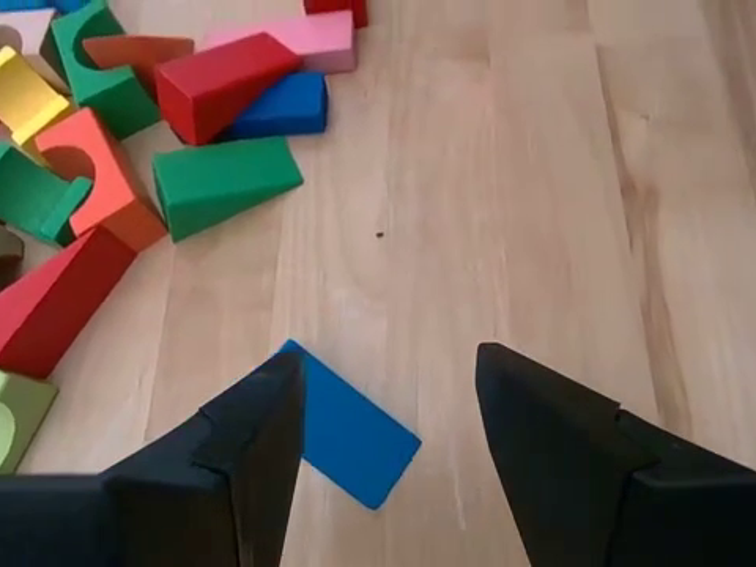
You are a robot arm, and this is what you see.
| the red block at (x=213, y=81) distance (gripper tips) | 164 mm |
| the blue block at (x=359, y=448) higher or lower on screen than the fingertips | lower |
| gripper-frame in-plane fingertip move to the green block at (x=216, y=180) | 64 mm left, 25 mm up |
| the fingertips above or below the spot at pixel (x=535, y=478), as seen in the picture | above |
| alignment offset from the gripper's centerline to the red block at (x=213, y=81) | 65 mm left, 65 mm up |
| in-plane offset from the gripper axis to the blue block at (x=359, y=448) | 4 mm left, 57 mm down |
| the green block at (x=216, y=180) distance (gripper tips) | 141 mm |
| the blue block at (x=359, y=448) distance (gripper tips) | 77 mm |
